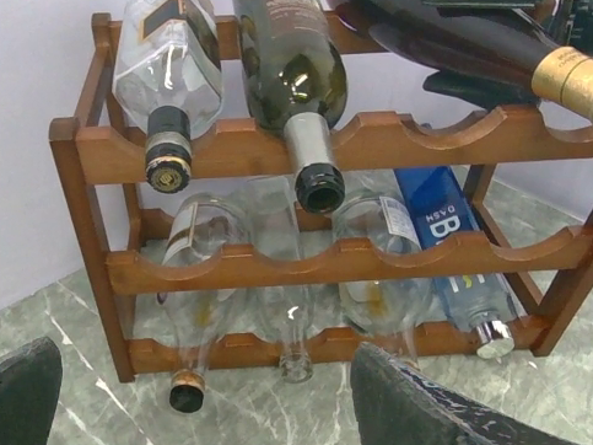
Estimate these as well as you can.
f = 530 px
How far from the tips of my gripper is the reddish-brown wooden wine rack seen at column 222, row 150 (meters)? Roughly is fine. Answer in a sentence.
Answer: The distance from the fingertips to the reddish-brown wooden wine rack seen at column 222, row 150 is 0.23 m.
